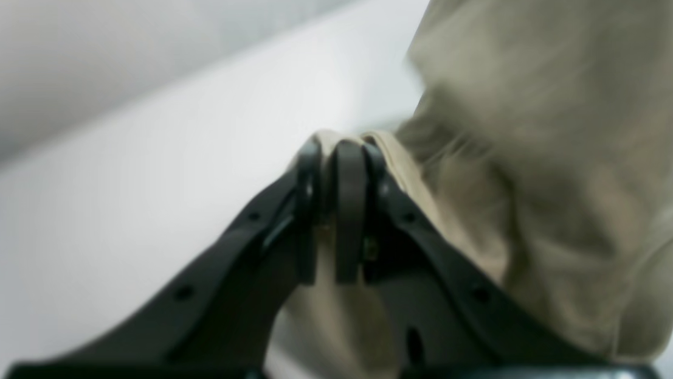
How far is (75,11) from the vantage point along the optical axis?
1.406 feet

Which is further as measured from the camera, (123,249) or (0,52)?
(0,52)

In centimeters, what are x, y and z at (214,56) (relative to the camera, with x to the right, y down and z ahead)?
(-19.0, -20.8, 51.3)

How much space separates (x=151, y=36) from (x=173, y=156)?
0.237 meters

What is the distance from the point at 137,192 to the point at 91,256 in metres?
0.074

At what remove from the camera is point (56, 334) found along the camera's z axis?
25.5cm

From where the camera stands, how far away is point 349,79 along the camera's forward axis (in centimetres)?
39.7

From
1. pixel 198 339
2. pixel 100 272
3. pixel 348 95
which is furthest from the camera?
pixel 348 95

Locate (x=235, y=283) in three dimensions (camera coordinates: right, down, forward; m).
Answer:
(-0.021, 0.019, 0.068)

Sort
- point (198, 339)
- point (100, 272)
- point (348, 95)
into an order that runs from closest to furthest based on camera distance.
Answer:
1. point (198, 339)
2. point (100, 272)
3. point (348, 95)

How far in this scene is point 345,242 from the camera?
9.8cm

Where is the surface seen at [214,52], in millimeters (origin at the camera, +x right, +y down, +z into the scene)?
(-190, -213, 511)

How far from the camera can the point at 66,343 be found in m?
0.249

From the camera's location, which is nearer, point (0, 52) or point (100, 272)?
point (100, 272)

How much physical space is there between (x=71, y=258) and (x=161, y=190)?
96mm

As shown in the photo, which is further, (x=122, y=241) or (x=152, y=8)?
(x=152, y=8)

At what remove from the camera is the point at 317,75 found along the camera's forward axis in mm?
417

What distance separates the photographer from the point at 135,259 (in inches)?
11.30

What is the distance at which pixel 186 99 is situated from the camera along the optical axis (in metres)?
0.443

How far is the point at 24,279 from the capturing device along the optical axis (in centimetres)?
29.6

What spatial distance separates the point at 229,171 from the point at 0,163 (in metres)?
0.353

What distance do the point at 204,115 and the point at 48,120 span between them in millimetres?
264

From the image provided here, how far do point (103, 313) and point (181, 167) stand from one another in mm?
155
